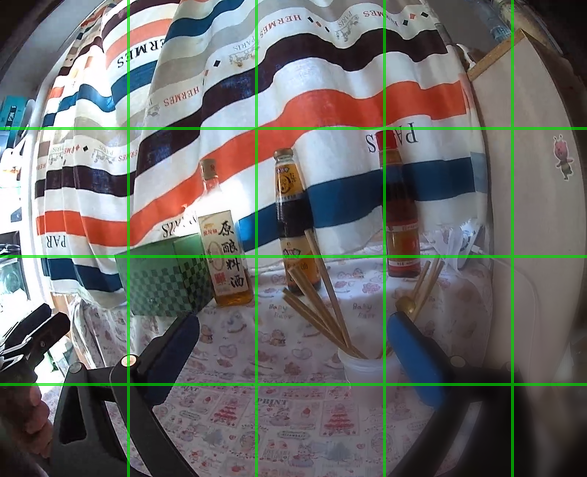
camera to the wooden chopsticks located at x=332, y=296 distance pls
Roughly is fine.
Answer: Approximately 26cm
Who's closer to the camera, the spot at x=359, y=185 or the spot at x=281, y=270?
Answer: The spot at x=359, y=185
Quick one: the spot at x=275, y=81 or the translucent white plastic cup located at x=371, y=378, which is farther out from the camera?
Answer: The spot at x=275, y=81
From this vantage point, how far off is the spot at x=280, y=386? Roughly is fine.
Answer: Approximately 34cm
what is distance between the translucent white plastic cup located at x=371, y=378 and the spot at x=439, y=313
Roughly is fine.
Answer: Approximately 17cm
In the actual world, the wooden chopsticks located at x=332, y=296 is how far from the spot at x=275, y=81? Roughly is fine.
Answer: Approximately 35cm
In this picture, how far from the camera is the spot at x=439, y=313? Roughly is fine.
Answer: Approximately 31cm
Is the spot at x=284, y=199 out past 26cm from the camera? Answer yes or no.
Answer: Yes
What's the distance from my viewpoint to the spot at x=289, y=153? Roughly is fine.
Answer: Approximately 35cm
